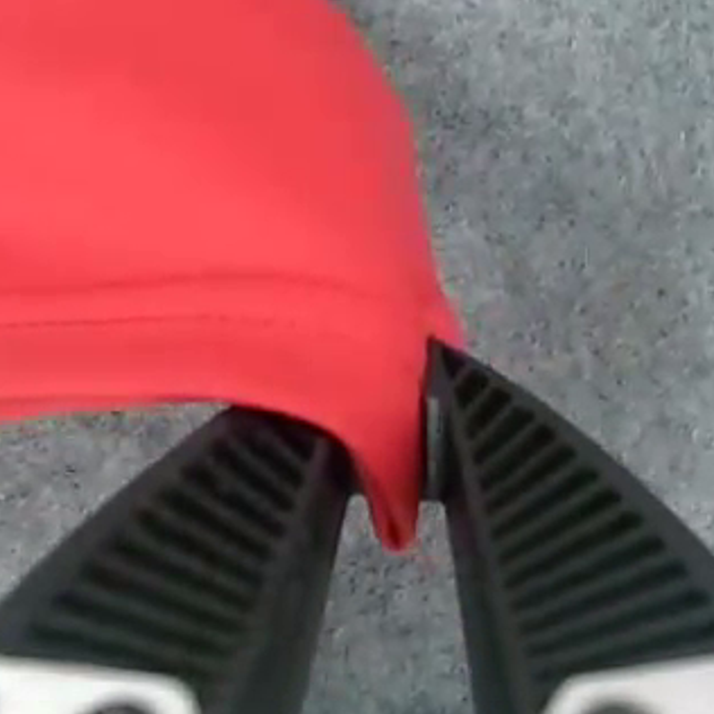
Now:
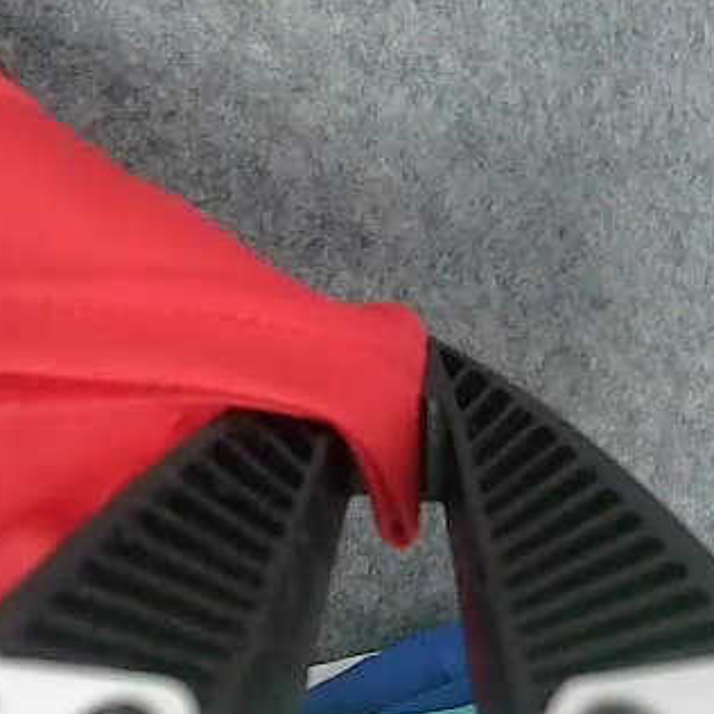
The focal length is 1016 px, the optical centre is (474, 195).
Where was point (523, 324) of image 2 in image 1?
[618, 395]
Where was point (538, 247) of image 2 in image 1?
[635, 310]
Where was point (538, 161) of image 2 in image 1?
[635, 216]
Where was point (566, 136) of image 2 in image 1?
[665, 186]
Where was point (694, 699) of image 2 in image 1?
on the gripper
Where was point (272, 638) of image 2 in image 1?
on the gripper
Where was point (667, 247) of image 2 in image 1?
out of view
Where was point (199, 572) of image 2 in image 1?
on the gripper
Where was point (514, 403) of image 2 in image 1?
on the gripper
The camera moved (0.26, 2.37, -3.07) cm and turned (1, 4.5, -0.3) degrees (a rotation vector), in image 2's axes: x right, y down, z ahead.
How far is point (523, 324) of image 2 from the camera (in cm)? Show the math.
In image 1: (618, 395)
Lens distortion: small
Without the rotation = (618, 395) rotated by (-1, -4.5, 0.3) degrees = (537, 412)
Parallax in y = 412 − 324 = 88 px
Pixels from centre = 412 − 195 = 217 px
Depth = (focal length × move down − pixels from centre × move ahead) ÷ parallax = (1016 × 2.37 − 217 × (-3.07)) ÷ 88 = (2407.92 − (-666.19)) ÷ 88 = 3074.11 ÷ 88 = 34.9 cm
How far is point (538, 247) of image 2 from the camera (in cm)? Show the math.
In image 1: (635, 310)
Lens distortion: small
Without the rotation = (635, 310) rotated by (-1, -4.5, 0.3) degrees = (554, 327)
Parallax in y = 327 − 247 = 80 px
Pixels from centre = 327 − 195 = 132 px
Depth = (focal length × move down − pixels from centre × move ahead) ÷ parallax = (1016 × 2.37 − 132 × (-3.07)) ÷ 80 = (2407.92 − (-405.24)) ÷ 80 = 2813.16 ÷ 80 = 35.2 cm
